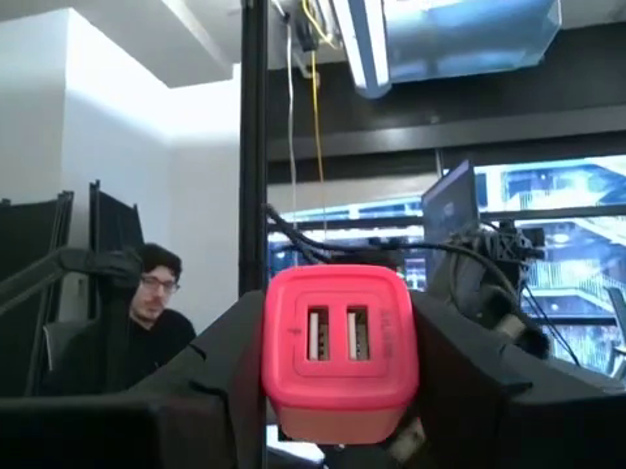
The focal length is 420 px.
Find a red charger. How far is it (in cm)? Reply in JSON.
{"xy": [339, 336], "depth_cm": 9.1}
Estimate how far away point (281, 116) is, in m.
3.21
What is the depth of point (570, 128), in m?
2.80
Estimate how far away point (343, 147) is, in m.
3.13
